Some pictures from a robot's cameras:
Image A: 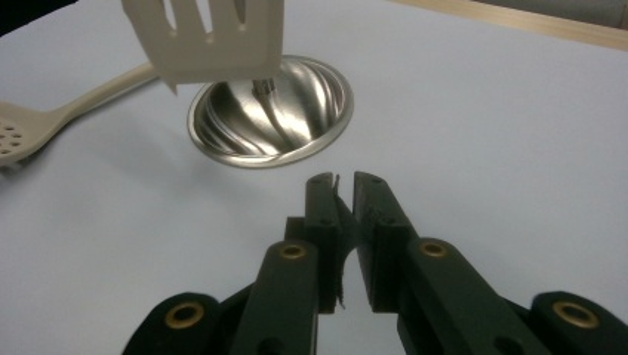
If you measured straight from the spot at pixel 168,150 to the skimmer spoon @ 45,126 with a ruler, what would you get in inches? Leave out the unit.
4.6
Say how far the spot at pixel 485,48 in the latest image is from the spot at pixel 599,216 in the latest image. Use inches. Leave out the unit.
7.4
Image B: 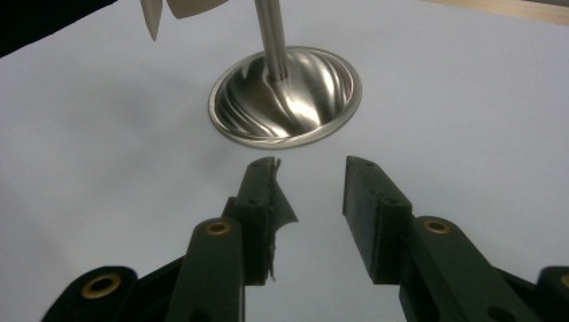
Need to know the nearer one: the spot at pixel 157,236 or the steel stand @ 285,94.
spot at pixel 157,236
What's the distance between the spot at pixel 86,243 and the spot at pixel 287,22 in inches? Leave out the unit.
12.4
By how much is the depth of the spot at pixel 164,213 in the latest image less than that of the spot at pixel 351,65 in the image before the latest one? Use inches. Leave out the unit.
3.8
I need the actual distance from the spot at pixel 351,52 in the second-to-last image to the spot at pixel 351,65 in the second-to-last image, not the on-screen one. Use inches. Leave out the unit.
0.9
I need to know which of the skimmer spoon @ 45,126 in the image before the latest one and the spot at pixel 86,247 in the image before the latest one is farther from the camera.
skimmer spoon @ 45,126 in the image before the latest one
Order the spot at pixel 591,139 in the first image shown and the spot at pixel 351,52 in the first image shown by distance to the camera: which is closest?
spot at pixel 591,139 in the first image shown
